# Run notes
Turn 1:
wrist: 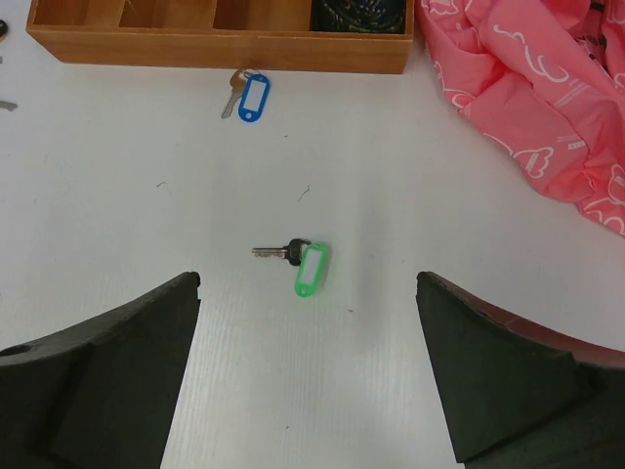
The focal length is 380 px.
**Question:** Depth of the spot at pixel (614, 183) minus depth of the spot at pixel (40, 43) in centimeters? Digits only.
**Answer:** -5.2

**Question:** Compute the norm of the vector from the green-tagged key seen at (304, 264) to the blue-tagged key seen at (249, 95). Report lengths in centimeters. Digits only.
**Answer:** 17.1

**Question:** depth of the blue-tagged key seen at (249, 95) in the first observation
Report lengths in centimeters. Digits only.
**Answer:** 36.3

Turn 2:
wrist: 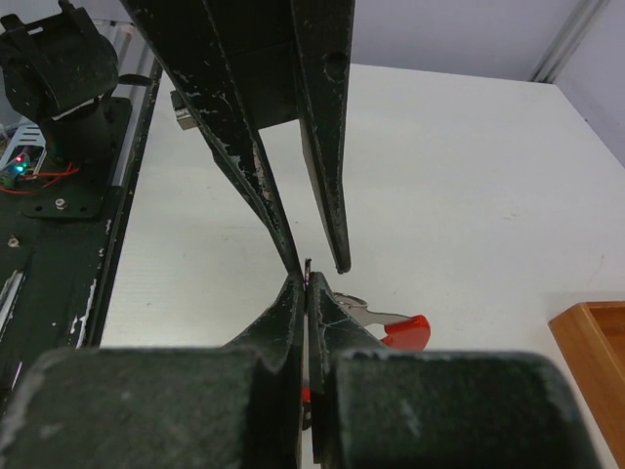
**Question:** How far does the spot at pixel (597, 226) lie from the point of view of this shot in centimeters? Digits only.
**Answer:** 49.2

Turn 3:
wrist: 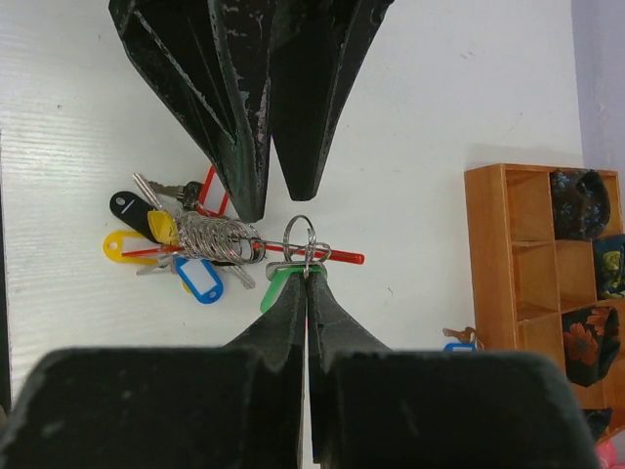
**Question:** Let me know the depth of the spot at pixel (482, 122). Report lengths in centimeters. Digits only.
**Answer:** 46.2

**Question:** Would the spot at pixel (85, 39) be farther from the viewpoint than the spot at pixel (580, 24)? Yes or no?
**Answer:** No.

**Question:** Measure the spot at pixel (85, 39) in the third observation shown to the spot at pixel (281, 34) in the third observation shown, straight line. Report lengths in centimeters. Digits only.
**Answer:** 20.7

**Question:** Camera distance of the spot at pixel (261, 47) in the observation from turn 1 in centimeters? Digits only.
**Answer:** 33.5

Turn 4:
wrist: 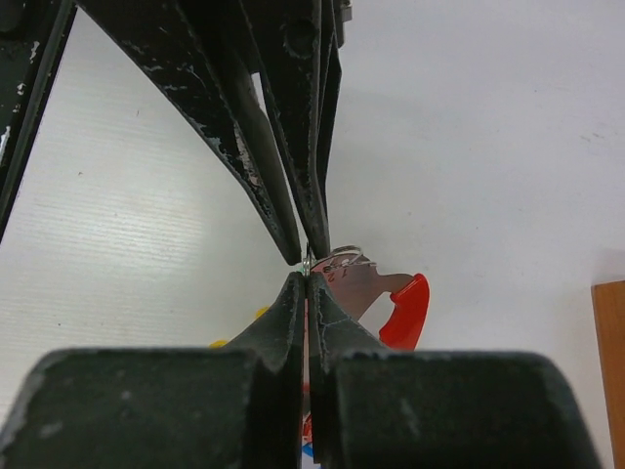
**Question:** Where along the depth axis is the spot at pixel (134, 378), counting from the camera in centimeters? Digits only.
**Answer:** 3.2

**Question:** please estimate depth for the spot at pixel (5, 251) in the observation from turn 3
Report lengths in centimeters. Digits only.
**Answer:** 23.6

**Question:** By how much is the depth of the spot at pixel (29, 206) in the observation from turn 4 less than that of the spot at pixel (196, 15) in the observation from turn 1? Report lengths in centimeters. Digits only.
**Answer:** 14.3

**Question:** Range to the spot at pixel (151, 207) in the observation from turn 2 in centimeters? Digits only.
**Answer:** 40.2

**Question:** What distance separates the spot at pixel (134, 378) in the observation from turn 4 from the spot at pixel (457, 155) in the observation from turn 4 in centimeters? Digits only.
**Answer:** 32.5

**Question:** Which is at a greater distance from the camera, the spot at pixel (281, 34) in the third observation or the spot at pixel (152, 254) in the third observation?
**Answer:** spot at pixel (152, 254) in the third observation

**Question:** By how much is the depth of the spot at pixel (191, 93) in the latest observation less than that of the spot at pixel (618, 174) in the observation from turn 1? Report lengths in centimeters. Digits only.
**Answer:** 19.9

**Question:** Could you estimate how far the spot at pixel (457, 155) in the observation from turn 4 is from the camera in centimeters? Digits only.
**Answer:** 31.6

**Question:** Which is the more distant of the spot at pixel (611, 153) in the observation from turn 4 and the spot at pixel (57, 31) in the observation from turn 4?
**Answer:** spot at pixel (611, 153) in the observation from turn 4

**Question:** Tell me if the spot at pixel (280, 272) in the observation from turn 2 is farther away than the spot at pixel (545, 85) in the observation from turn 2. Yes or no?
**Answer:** No.

